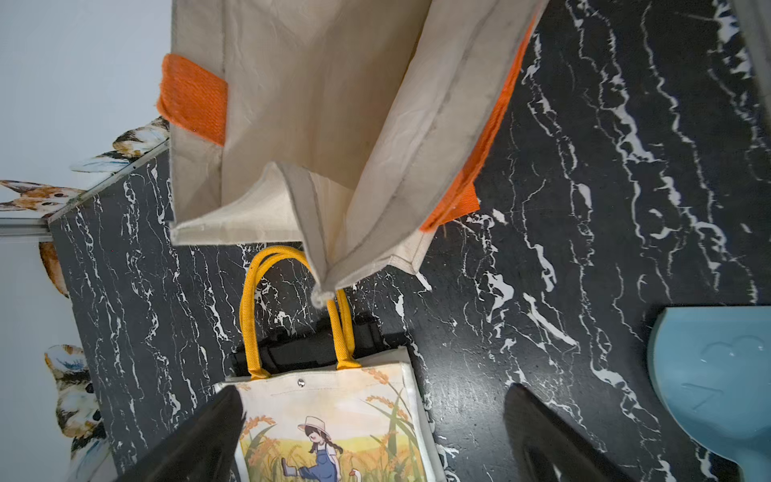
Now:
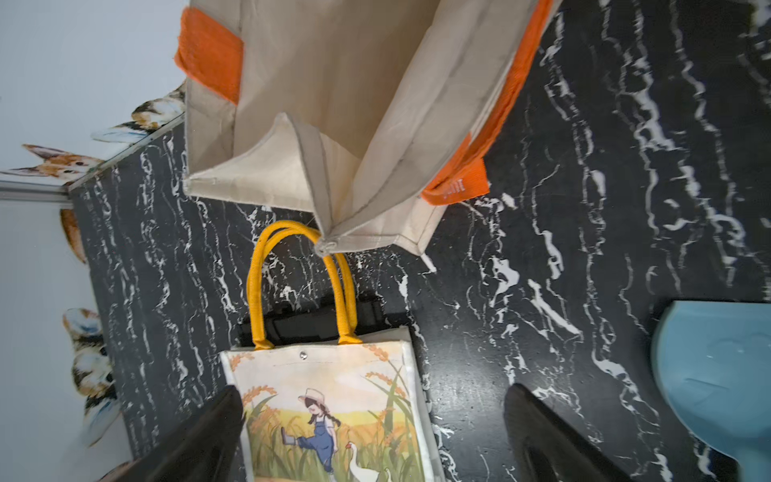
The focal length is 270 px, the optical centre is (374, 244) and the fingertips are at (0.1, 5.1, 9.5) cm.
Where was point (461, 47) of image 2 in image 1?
[448, 85]
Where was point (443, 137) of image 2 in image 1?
[435, 175]
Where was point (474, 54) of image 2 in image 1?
[461, 91]
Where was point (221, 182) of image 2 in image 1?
[210, 227]
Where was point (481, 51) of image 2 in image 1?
[468, 89]
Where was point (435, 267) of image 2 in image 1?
[431, 285]
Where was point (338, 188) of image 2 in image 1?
[331, 225]
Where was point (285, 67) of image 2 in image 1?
[271, 102]
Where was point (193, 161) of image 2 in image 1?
[180, 208]
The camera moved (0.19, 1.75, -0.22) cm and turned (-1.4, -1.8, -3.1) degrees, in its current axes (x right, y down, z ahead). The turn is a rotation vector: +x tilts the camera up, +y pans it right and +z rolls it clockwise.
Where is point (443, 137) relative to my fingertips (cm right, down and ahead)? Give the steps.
Match in image 1: (435, 175)
Lens distortion: small, but non-square pixels can throw off triangulation
Depth ≈ 14.8 cm
Right of the camera ≈ 3.8 cm
Down from the camera ≈ -5.4 cm
Offset = (right, down, depth) - fingertips = (3.8, -5.4, 14.8) - (0.1, 5.1, 9.5) = (3.7, -10.5, 5.3) cm
Between the fingers? no
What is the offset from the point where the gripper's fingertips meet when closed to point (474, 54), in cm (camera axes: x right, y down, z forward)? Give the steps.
Match in image 1: (461, 91)
Lens distortion: small
With the camera's turn undone = (461, 91) rotated by (1.4, 1.8, 3.1) degrees = (480, 86)
Parallax in y = 86 - 54 = 32 px
Pixels from centre = 86 - 244 = -158 px
Depth = (focal length * move down - pixels from centre * move ahead) / parallax = (270 * 1.75 - (-158) * (-0.22)) / 32 = (472.5 - 34.76) / 32 = 437.74 / 32 = 13.7 cm
Right of the camera ≈ 5.1 cm
Down from the camera ≈ -9.0 cm
Offset = (right, down, depth) - fingertips = (5.1, -9.0, 13.7) - (0.1, 5.1, 9.5) = (5.0, -14.1, 4.2) cm
Between the fingers? no
